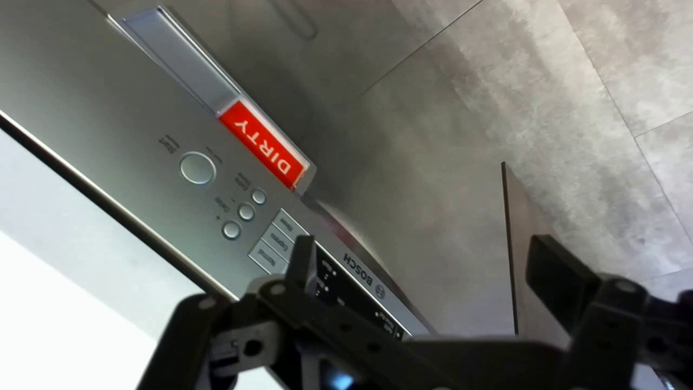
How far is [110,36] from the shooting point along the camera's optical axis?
0.248m

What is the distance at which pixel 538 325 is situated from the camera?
561mm

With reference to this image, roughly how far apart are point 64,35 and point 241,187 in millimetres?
131

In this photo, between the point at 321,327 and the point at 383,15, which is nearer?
the point at 321,327

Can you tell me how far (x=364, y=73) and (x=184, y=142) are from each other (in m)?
0.677

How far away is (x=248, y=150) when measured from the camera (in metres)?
0.290

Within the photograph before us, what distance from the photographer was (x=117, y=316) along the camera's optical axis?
7.80 inches

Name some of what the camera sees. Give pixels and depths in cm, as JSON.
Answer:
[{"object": "round silver Start button", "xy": [198, 167], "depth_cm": 25.1}, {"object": "red rectangular DIRTY label", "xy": [264, 143], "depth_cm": 31.4}]

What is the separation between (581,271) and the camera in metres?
0.127

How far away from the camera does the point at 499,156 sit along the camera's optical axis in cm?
91.3

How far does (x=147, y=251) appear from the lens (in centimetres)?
21.7

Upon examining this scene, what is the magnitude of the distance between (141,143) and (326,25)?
2.215 feet

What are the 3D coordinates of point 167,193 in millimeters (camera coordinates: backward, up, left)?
(-233, 2, 106)

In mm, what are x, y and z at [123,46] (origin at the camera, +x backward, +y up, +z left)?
(-251, 96, 142)

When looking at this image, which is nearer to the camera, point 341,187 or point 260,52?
point 260,52

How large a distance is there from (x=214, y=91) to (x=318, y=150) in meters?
0.714

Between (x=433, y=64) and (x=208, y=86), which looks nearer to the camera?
(x=208, y=86)

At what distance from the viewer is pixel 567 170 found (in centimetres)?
89.0
